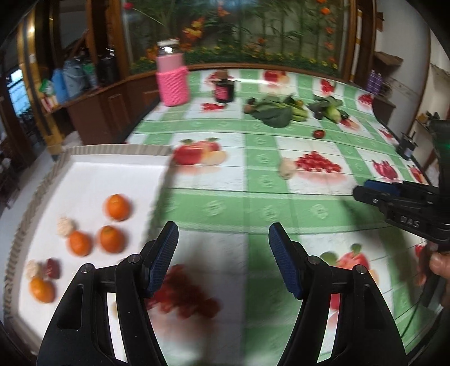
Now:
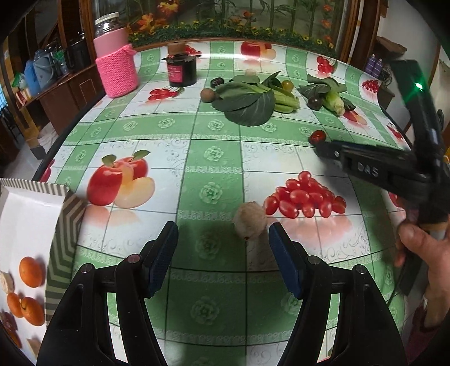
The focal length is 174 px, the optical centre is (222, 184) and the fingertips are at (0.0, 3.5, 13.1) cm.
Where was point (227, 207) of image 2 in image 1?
[273, 164]
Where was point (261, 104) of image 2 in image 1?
[283, 114]
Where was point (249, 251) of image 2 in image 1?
[288, 184]
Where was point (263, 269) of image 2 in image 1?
[298, 192]
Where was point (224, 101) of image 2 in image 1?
[260, 113]
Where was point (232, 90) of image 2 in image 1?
[264, 106]
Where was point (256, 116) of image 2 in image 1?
[281, 122]
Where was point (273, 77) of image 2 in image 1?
[290, 97]
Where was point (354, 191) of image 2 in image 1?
[347, 163]
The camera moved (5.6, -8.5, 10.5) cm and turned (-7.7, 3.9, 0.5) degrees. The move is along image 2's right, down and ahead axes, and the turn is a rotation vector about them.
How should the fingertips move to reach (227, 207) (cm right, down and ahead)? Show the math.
In image 1: (273, 164)
Lens distortion: small
With the camera's turn undone = (273, 164) rotated by (7.7, -3.9, -0.5) degrees = (261, 140)
Shift in y = 140 - 207 = -67 px
Pixels from centre = 140 - 184 = -44 px
Depth = (focal length * move down - pixels from centre * move ahead) / shift = (174 * (-8.5) - (-44) * 10.5) / (-67) = (-1479 - (-462)) / (-67) = -1017 / (-67) = 15.2 cm
Right of the camera = (x - centre x) * depth / focal length = (227 - 222) * 15.2 / 174 = 0.4 cm
Down from the camera = (y - centre y) * depth / focal length = (207 - 184) * 15.2 / 174 = 2.0 cm
From the fingertips = (right, down, depth) - fingertips = (0.4, 2.0, 15.2) - (0.0, 3.5, 13.1) = (0.4, -1.5, 2.1) cm
If I closed now, would that point be between the fingertips? no
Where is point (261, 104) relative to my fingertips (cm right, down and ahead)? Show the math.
In image 1: (283, 114)
Lens distortion: too large to triangulate
Depth ~ 21.5 cm
Right of the camera ~ 5.2 cm
Down from the camera ~ -10.9 cm
From the fingertips = (right, down, depth) - fingertips = (5.2, -10.9, 21.5) - (0.0, 3.5, 13.1) = (5.2, -14.4, 8.4) cm
If I closed now, would that point be between the fingertips? no
